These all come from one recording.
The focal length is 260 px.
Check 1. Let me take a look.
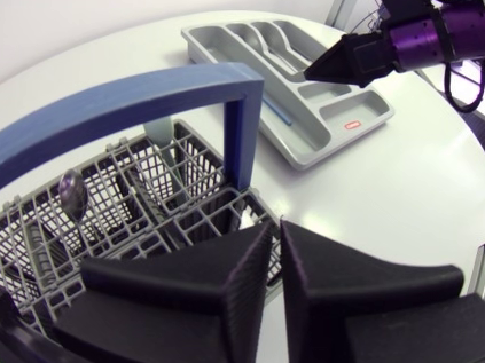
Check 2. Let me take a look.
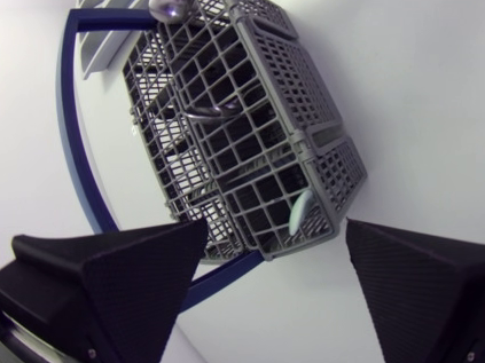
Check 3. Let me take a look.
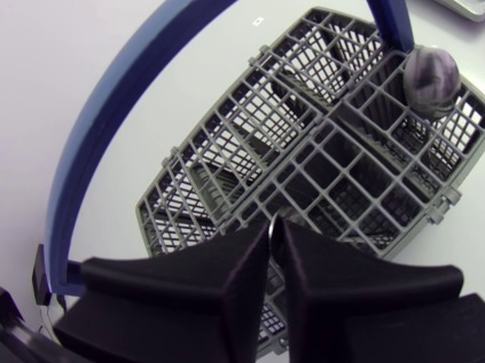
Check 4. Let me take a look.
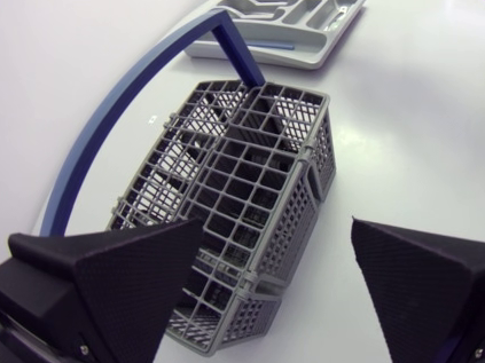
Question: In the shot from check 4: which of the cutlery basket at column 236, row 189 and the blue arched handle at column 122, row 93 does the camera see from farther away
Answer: the cutlery basket

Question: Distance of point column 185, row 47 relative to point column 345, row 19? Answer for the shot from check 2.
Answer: 157 millimeters

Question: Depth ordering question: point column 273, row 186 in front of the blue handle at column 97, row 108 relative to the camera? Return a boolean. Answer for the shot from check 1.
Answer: false

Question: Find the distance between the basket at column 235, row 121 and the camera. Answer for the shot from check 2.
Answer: 178 millimeters

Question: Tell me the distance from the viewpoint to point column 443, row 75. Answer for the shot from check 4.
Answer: 285 millimeters

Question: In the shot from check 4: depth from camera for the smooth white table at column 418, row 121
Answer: 273 millimeters

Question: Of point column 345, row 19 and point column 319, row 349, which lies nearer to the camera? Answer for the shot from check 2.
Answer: point column 345, row 19

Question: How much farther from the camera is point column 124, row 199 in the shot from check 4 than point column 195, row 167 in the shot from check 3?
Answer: 48 millimeters

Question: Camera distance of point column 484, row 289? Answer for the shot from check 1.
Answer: 222 millimeters

